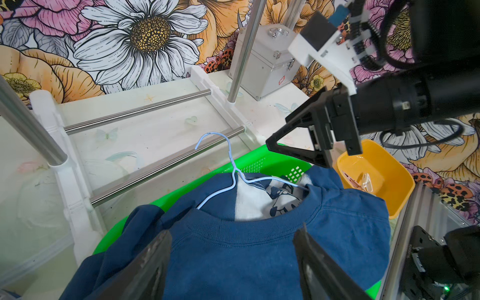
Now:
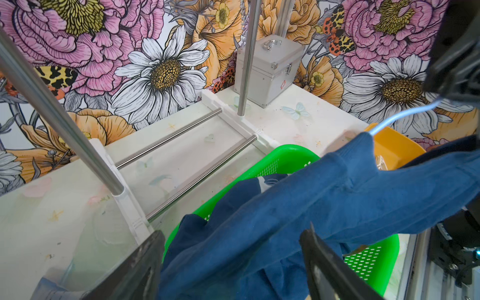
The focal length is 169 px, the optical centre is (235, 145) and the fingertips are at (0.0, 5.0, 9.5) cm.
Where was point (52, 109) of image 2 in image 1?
out of view
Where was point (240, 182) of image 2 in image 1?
[215, 176]
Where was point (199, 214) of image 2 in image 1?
[160, 206]
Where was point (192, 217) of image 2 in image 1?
[149, 209]
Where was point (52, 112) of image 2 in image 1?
out of view
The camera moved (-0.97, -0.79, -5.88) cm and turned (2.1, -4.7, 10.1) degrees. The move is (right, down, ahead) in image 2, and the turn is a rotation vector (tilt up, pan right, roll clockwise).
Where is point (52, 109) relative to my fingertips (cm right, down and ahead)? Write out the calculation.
In image 1: out of view, so can't triangulate
Estimated depth: about 19.7 cm
Right of the camera: about -21.4 cm
Down from the camera: about -3.9 cm
Offset = (right, down, depth) - fingertips = (-21.4, -3.9, 19.7) - (0.0, 5.0, 9.5) = (-21.4, -8.9, 10.2) cm
Between the fingers? no
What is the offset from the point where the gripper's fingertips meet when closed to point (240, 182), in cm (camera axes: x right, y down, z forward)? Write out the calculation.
In image 1: (215, 176)
Lens distortion: small
Without the rotation = (215, 176) rotated by (-2.1, 4.7, -10.1) degrees = (235, 184)
Shift in x = 235 - 240 = -5 px, too small to triangulate
Estimated depth: about 29.0 cm
Right of the camera: about 0.9 cm
Down from the camera: about 6.0 cm
Offset = (right, down, depth) - fingertips = (0.9, 6.0, 29.0) - (0.0, 5.0, 9.5) = (0.9, 1.0, 19.5) cm
Between the fingers? no
